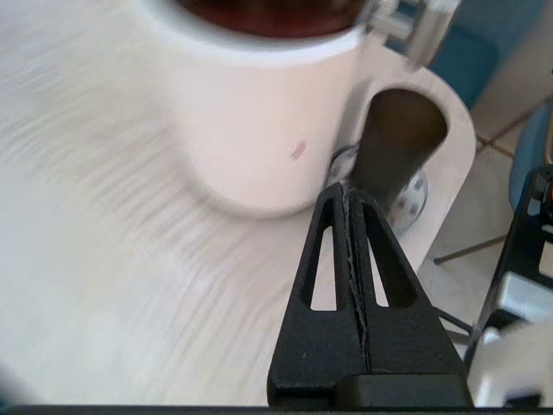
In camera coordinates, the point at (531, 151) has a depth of 986 mm.
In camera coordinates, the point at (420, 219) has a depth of 468 mm.
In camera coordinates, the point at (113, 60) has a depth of 598 mm.
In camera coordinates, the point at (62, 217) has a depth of 464 mm.
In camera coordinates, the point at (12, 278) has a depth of 426 mm.
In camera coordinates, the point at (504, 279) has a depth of 482 mm.
